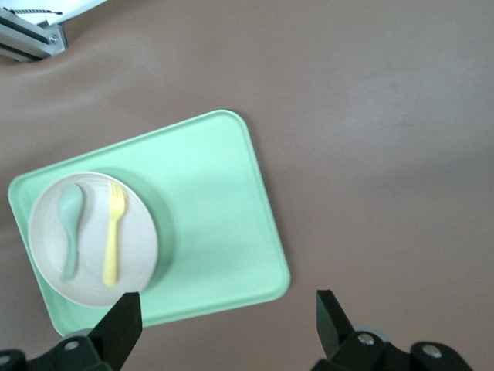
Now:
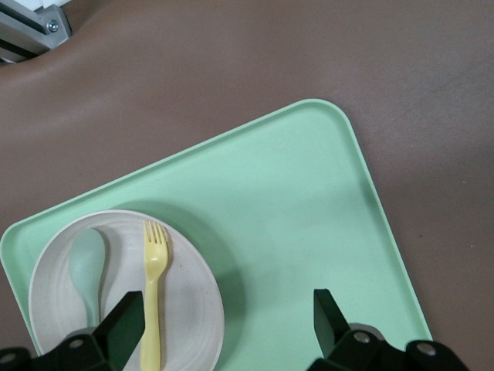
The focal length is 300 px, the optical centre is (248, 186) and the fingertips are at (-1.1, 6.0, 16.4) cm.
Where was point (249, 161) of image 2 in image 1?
[183, 147]
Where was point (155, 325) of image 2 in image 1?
[114, 252]
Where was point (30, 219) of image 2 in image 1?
[32, 173]
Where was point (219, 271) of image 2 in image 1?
[159, 219]
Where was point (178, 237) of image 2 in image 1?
[133, 195]
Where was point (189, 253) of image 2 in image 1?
[139, 206]
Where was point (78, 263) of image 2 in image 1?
[64, 207]
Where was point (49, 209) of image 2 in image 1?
[45, 168]
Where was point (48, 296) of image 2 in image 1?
[42, 228]
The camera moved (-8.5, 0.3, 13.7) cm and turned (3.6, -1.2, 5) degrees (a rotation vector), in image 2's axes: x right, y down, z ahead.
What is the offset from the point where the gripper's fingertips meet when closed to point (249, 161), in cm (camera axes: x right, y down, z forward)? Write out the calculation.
Match in image 1: (183, 147)
Lens distortion: small
With the camera's turn undone = (183, 147) rotated by (-3.6, 1.2, -5) degrees = (188, 172)
Parallax in x = 188 − 249 = -61 px
Pixels from centre = 188 − 248 = -60 px
Depth = (focal length × move right − pixels from centre × move ahead) / parallax = (300 × (-8.5) − (-60) × 13.7) / (-61) = (-2550 − (-822)) / (-61) = -1728 / (-61) = 28.3 cm
Right of the camera = (x − centre x) × depth / focal length = (249 − 248) × 28.3 / 300 = 0.1 cm
Down from the camera = (y − centre y) × depth / focal length = (161 − 186) × 28.3 / 300 = -2.4 cm
From the fingertips = (right, down, depth) − fingertips = (0.1, -2.4, 28.3) − (-1.1, 6.0, 16.4) = (1.2, -8.4, 11.9) cm
If I closed now, would that point be between the fingertips? no
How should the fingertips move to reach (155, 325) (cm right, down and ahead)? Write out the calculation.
Match in image 1: (114, 252)
Lens distortion: small
With the camera's turn undone = (114, 252) rotated by (-3.6, 1.2, -5) degrees = (126, 283)
Parallax in y = 283 − 325 = -42 px
Pixels from centre = 283 − 186 = 97 px
Depth = (focal length × move down − pixels from centre × move ahead) / parallax = (300 × 0.3 − 97 × 13.7) / (-42) = (90 − 1328.9) / (-42) = -1238.9 / (-42) = 29.5 cm
Right of the camera ≈ -9.3 cm
Down from the camera ≈ 13.8 cm
From the fingertips = (right, down, depth) − fingertips = (-9.3, 13.8, 29.5) − (-1.1, 6.0, 16.4) = (-8.2, 7.8, 13.1) cm
If I closed now, would that point be between the fingertips? no
